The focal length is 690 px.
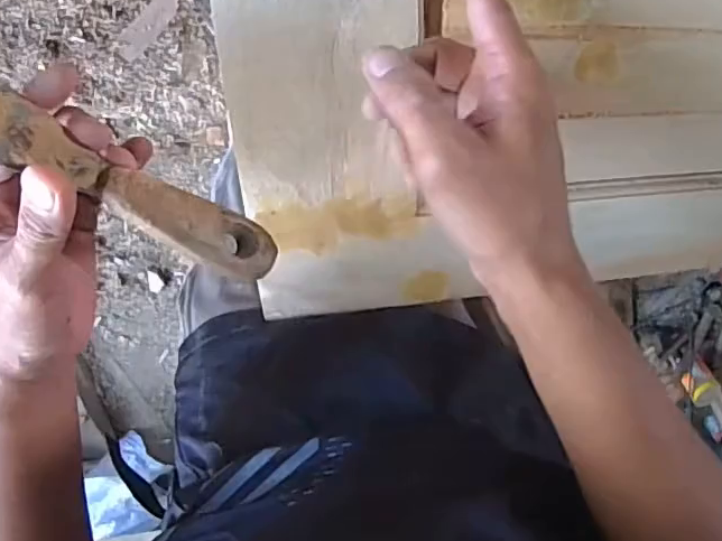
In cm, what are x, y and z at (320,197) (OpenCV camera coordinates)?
(-2.4, -4.4, 40.9)

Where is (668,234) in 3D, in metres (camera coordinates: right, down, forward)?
(0.223, -0.027, 0.464)

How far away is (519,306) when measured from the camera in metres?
0.305

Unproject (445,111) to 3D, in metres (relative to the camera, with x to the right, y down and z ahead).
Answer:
(0.035, -0.066, 0.280)

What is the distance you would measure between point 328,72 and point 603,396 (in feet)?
0.709

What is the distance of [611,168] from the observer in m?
0.426

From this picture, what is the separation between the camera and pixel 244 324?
465mm

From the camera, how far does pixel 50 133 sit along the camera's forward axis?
25.2 cm

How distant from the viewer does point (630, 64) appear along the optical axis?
14.89 inches

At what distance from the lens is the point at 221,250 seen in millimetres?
295

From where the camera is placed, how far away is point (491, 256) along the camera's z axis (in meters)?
0.290

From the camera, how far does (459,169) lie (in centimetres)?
27.5

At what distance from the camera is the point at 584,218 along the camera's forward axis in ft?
1.469
